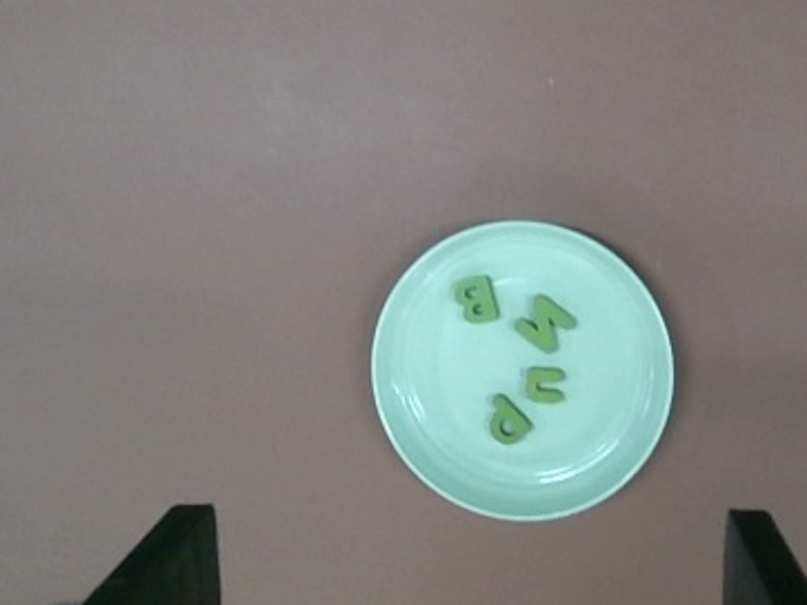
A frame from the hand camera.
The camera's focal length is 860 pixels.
> What advance is still needed to bring the fingertips level with the green letter at (550, 312)?
A) 77.3 centimeters
B) 22.2 centimeters
C) 41.4 centimeters
D) 144.2 centimeters
C) 41.4 centimeters
> How far away along the pointing direction is the plate at (521, 361) from the gripper fingertips?
A) 42.1 centimeters
B) 73.3 centimeters
A) 42.1 centimeters
> Is the green letter at (550, 312) sitting left or right of the fingertips?
A) right
B) left
A) right
> What left-right shift would put the TCP in line with the plate at (521, 361)? (Unit: cm)
0.7 centimeters to the right
